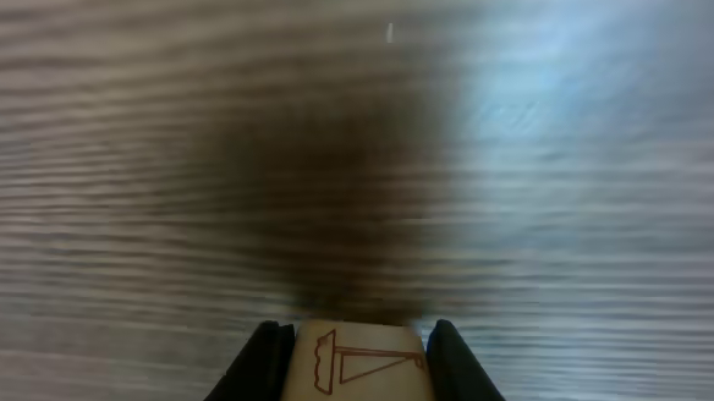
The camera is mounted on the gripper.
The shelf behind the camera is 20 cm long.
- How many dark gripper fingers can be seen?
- Two dark gripper fingers can be seen.
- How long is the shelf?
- 20 cm
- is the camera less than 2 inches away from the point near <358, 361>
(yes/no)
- No
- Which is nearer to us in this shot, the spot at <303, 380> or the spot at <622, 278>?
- The spot at <303, 380>
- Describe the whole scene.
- The view looks down at a blurry brown and grey surface with streaks running across it, like wood grain. A dark shadow falls in the middle, and the right side looks paler and bluish. At the bottom edge, two black fingers sit on either side of a light tan piece marked with reddish-brown lines.
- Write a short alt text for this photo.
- A gripper holds a pale tan object with a reddish-brown line design above a blurry, streaked wood-like surface.
